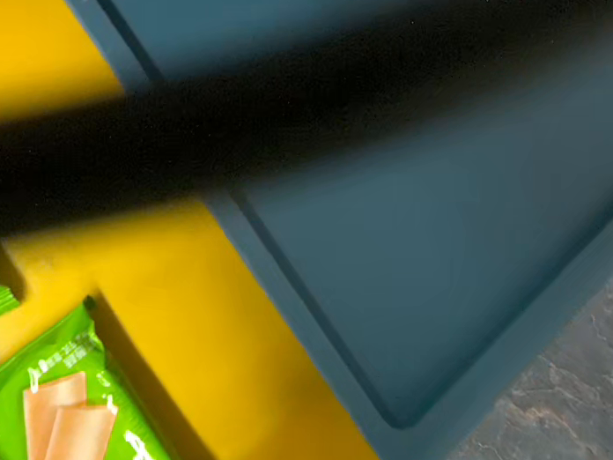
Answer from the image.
From the look of it, the surface at (420, 458) is 15.1 cm from the camera.
The surface at (1, 262) has a depth from the camera of 18.2 cm.
The surface at (58, 311) has a depth from the camera of 19.1 cm.
Looking through the camera, the surface at (501, 319) is about 16.3 cm away.
Of the surface at (265, 208) and the surface at (17, 318), the one in front from the camera's view is the surface at (265, 208).
